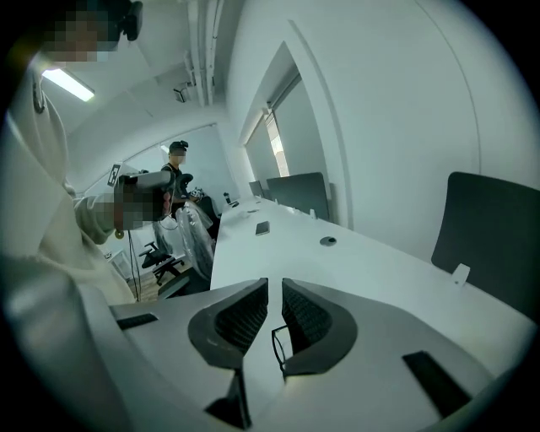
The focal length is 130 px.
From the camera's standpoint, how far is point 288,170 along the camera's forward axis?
1.220 metres

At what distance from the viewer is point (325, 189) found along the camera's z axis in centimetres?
53.5

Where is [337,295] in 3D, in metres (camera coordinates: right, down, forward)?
(0.043, 0.052, 0.069)

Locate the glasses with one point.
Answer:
(278, 346)

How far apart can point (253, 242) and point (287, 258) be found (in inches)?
9.32

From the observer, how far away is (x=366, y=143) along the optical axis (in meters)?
0.355

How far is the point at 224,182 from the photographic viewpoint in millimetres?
2239

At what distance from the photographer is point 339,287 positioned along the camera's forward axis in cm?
28.0

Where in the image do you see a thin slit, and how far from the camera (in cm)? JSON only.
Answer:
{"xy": [275, 292], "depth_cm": 32.8}

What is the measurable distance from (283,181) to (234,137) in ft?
6.287

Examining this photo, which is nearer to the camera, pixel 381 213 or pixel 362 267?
pixel 362 267

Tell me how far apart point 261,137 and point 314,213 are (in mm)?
1335

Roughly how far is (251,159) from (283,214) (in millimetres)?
1665

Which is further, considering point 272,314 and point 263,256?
point 263,256

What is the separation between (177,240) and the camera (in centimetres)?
184.5

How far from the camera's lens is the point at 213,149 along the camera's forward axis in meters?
2.060

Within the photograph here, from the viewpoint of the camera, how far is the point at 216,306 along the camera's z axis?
5.9cm

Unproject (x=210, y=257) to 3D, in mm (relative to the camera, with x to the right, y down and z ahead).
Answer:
(-403, 279, 763)

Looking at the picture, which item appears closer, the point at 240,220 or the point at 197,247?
the point at 197,247
